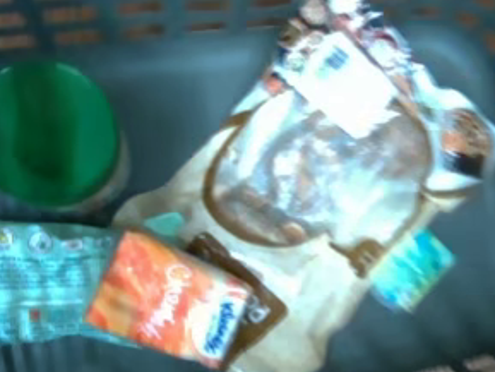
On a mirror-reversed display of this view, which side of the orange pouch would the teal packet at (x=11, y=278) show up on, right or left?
right
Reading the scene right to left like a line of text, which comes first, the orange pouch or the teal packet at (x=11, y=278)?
the orange pouch
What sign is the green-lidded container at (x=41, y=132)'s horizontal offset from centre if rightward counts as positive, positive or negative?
negative
